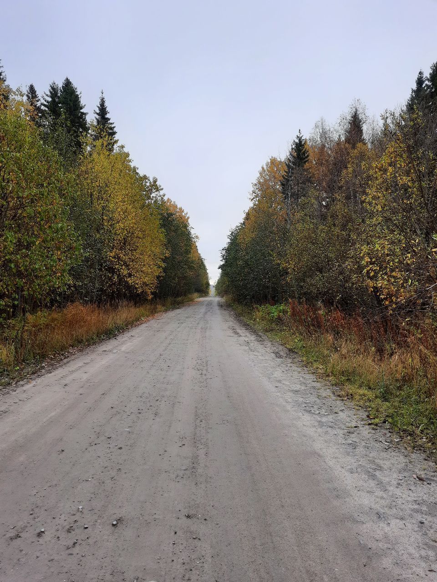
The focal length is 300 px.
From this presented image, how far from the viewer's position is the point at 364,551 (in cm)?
202

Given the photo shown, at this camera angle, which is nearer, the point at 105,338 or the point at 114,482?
the point at 114,482

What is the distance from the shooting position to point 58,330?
885 cm

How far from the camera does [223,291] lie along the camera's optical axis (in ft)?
196

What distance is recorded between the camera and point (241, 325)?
50.4 ft

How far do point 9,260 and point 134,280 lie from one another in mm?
9634

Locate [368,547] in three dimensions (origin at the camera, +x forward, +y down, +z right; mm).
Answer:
(2051, 1746, 1018)

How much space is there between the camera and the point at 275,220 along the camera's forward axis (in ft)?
59.1

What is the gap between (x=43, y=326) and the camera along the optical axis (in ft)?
27.8

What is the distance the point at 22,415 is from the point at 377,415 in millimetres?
4886

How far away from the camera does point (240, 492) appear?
2.61 meters

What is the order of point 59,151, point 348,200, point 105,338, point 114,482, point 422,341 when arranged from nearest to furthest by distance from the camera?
point 114,482, point 422,341, point 105,338, point 59,151, point 348,200

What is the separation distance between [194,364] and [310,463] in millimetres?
4112

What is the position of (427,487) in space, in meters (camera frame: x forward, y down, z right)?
(2.70, 1.76, 1.87)

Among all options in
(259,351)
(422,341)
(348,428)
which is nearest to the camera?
(348,428)

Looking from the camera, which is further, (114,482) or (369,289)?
(369,289)

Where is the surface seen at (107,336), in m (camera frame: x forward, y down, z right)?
(10.75, 1.62, -3.97)

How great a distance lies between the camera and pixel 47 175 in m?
7.68

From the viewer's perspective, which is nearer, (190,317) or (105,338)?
(105,338)

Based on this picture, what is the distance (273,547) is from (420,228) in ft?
20.4

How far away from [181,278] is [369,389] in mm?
28500

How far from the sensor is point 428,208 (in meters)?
5.84

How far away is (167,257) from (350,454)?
934 inches
